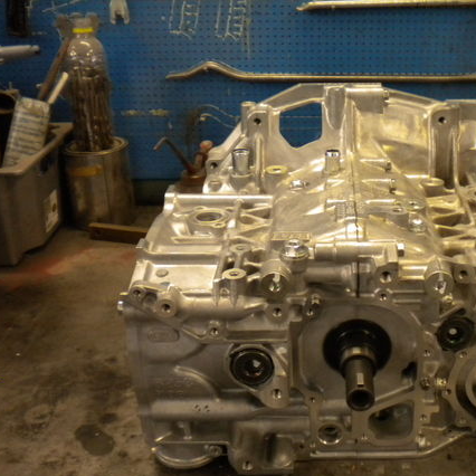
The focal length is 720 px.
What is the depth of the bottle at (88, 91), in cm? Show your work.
Opposite edges: (77, 15), (98, 152)
Physical span ≈ 23.4 cm
Apparent span = √((98 − 77)² + (152 − 15)²) = 139 px
Depth = focal length × physical span / apparent span = 720 × 23.4 / 139 = 121.2 cm
